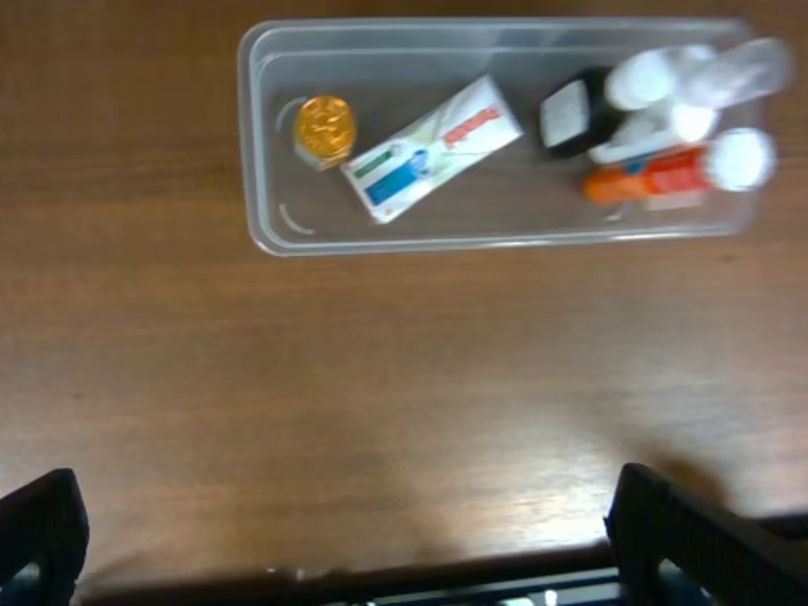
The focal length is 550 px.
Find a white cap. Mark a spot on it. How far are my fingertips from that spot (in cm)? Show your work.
Where the fingertips would meet: at (348, 498), depth ≈ 9.5 cm
White cap: at (739, 160), depth ≈ 29.9 cm
Ahead = object depth − fingertip depth = 29.9 − 9.5 = 20.4 cm
Right of the fingertips ≈ 21.4 cm
Down from the fingertips ≈ -11.3 cm
Distance = √(ahead² + right² + down²) = √(20.4² + 21.4² + (-11.3)²) = 31.7 cm
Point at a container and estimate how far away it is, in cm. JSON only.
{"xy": [394, 64], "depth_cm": 33.8}
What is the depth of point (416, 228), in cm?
42.3
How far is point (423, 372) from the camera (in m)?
0.435
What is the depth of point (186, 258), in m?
0.406
